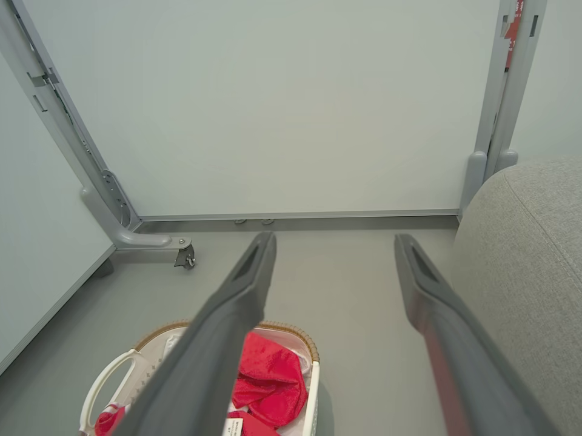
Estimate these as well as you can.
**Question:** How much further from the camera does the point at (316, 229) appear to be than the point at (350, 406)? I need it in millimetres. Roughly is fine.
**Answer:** Looks like 391 mm.

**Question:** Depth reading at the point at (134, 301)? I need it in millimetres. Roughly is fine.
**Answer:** Depth: 778 mm.

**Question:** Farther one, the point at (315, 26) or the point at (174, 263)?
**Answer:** Probably the point at (174, 263).

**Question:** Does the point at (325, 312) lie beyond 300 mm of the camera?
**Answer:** Yes

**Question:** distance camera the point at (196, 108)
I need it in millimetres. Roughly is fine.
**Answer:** About 711 mm from the camera.

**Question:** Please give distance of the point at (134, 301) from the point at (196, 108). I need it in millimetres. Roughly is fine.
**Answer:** Roughly 497 mm.

